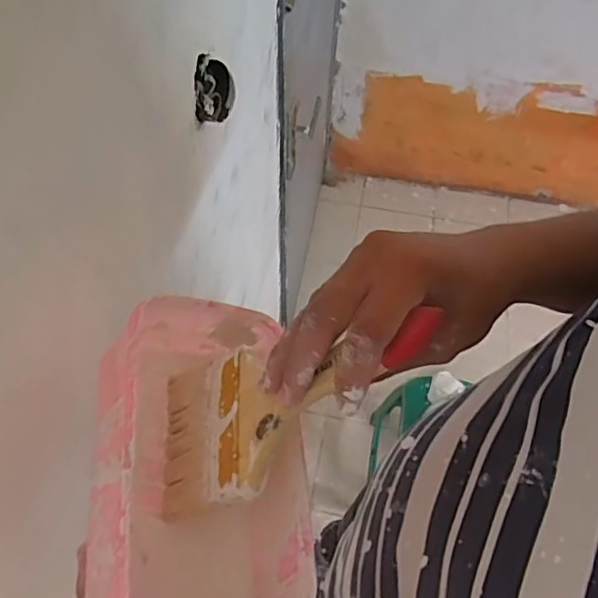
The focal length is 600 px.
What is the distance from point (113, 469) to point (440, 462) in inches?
7.29

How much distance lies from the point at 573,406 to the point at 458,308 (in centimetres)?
7.1

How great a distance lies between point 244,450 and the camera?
339 mm

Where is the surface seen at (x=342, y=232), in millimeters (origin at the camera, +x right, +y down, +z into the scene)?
(177, -278, 2454)

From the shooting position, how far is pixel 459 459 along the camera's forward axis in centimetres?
33.7

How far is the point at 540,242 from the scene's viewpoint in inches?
13.92

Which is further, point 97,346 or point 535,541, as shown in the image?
point 97,346

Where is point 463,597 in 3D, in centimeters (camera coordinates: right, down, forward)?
(7.4, 13.5, 27.8)

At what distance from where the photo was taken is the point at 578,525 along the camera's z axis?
234mm

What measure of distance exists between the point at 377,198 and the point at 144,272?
206.9cm

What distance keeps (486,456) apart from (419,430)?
4.20 inches

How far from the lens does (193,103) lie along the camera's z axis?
579 mm

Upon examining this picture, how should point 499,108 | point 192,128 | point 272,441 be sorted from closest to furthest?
point 272,441
point 192,128
point 499,108

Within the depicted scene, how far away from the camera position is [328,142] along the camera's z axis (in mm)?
2404

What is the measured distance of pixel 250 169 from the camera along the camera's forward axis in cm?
95.2

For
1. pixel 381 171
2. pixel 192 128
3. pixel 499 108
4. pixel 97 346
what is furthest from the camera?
pixel 381 171

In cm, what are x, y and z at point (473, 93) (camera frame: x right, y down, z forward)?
(62.6, -74.0, 211.4)

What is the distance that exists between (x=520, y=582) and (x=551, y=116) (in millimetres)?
2227

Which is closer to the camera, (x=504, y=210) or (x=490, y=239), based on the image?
(x=490, y=239)

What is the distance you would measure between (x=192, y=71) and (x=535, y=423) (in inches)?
17.65

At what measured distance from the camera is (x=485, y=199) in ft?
8.322

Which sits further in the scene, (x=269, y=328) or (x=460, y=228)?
(x=460, y=228)

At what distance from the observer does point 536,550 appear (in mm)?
250
